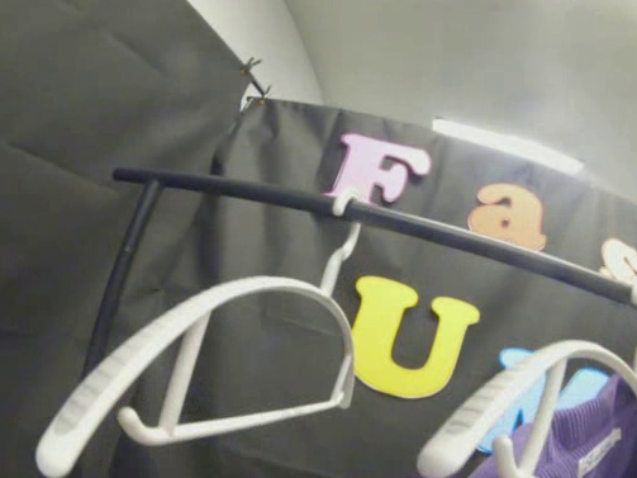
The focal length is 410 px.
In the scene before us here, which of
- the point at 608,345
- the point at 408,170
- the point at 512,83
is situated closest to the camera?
the point at 608,345

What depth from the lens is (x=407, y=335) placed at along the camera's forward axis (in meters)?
0.951

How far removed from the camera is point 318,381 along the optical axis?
90.7cm

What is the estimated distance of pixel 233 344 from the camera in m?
0.962

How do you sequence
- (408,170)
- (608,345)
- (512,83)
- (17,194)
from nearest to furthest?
(17,194), (608,345), (408,170), (512,83)

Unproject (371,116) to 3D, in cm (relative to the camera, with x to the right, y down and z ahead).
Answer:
(18.1, -48.8, 133.2)

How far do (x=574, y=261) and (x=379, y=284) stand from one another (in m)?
0.568

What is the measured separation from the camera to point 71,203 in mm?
766

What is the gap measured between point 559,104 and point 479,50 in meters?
0.608

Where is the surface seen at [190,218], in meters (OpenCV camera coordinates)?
(-0.359, -0.076, 1.113)

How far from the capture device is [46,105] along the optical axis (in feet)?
2.209

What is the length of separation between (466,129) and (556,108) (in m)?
0.783

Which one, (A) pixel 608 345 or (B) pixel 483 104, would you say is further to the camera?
(B) pixel 483 104

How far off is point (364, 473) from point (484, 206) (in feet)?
2.905

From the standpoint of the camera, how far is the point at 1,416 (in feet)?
1.888

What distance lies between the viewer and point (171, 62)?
1015mm

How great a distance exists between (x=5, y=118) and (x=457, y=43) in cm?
230.7

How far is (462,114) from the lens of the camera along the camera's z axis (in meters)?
2.669

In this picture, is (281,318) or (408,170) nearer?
(281,318)

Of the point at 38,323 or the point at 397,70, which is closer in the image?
the point at 38,323

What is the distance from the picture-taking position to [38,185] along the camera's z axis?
0.684m

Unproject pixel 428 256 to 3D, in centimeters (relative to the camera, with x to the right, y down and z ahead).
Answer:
(29.1, 4.5, 104.6)

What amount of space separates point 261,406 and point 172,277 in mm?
450
